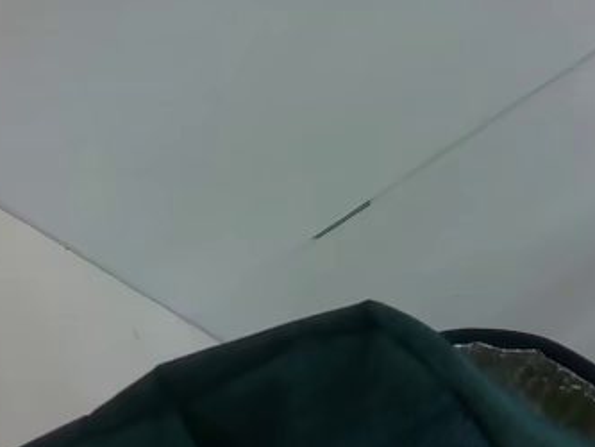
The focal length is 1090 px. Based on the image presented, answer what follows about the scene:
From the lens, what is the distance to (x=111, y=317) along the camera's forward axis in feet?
1.979

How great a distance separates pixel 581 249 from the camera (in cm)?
93.9

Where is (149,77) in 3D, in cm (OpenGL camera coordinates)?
(-6.9, 6.8, -50.6)

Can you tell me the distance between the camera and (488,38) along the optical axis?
604 mm

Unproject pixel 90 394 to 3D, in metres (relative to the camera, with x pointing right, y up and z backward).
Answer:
(-0.097, -0.080, -0.510)

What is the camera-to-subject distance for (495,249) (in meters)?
0.857

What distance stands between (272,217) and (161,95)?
6.39 inches

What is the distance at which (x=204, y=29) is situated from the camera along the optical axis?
494mm

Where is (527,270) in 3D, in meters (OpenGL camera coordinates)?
(0.194, -0.040, -0.923)

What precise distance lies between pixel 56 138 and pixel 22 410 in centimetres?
13.8

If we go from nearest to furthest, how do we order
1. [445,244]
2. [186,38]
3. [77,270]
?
1. [186,38]
2. [77,270]
3. [445,244]

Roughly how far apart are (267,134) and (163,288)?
0.145 metres

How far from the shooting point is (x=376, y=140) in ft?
2.104

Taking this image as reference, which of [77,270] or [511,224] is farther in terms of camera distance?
[511,224]

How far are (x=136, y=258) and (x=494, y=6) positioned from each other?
0.807 ft

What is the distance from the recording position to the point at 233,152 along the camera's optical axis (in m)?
0.586

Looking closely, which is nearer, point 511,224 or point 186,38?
point 186,38

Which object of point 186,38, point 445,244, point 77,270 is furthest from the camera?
point 445,244

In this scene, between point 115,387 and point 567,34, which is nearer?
point 115,387

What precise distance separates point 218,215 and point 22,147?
15.4cm

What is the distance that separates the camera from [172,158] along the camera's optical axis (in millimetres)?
567

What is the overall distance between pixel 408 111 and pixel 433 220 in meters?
0.152

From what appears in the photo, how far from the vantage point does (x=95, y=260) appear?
61.7 cm
